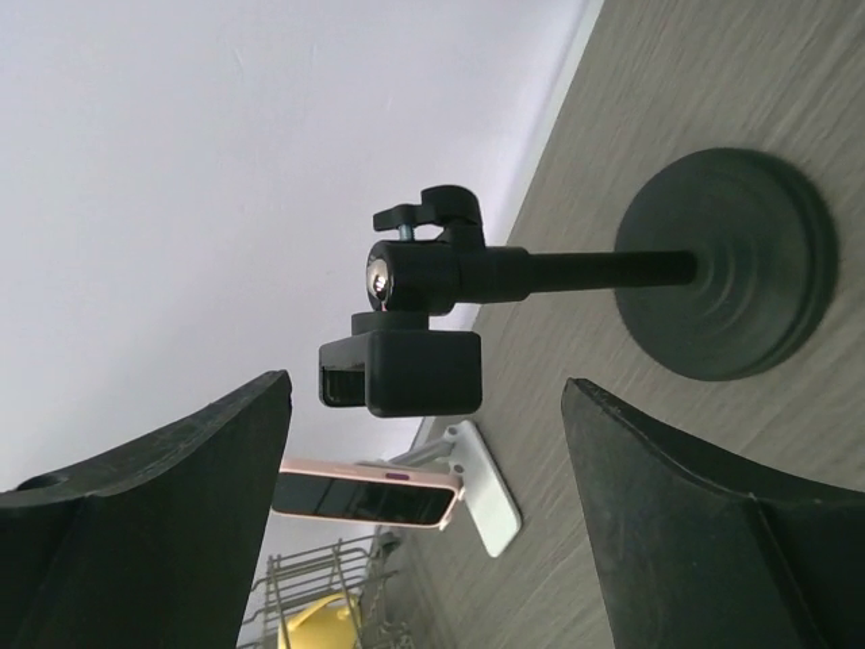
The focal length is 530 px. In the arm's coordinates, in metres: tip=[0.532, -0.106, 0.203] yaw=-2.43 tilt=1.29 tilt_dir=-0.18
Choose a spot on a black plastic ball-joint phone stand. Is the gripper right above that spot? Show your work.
Black plastic ball-joint phone stand: at (722, 267)
Going straight down, the gripper lands at: (811, 363)
Offset right in the image ≈ -0.028 m
Offset up in the image ≈ 0.043 m
Image right, in the arm's axes = (cos(yaw), sin(yaw)) = (cos(-2.43), sin(-2.43)) = (-0.757, -0.653)
Image up, in the arm's axes = (-sin(yaw), cos(yaw)) = (0.653, -0.757)
Move = offset right * image right + offset up * image up = -0.028 * (-0.757, -0.653) + 0.043 * (0.653, -0.757) = (0.049, -0.014) m
Target = tip + move = (0.532, -0.106) + (0.049, -0.014) = (0.581, -0.120) m
Length of the move = sqrt(0.049^2 + (-0.014)^2) = 0.051 m
Lined up (within 0.02 m)? 0.051 >= 0.02, so no
